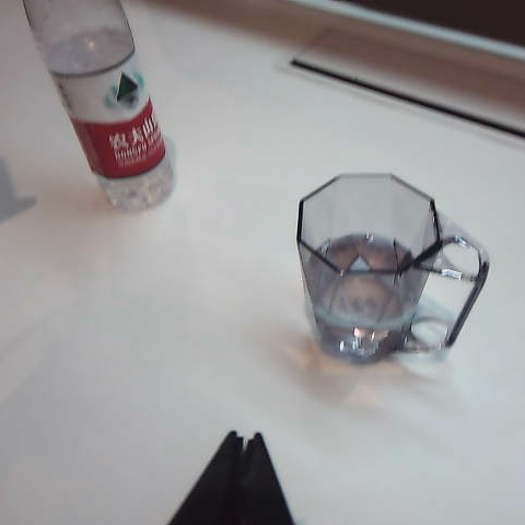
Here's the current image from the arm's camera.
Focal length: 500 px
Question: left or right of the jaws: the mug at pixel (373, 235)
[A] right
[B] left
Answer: A

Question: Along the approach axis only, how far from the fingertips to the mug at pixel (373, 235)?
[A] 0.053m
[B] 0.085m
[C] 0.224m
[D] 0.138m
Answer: C

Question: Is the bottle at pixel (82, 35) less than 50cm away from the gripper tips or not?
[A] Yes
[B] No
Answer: A

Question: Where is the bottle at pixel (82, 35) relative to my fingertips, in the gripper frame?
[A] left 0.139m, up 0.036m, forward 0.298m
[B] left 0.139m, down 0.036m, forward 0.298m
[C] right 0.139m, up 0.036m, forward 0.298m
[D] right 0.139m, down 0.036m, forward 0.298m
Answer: A

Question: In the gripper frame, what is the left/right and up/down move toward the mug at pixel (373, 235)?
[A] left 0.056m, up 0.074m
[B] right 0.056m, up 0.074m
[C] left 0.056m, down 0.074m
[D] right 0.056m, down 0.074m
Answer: D

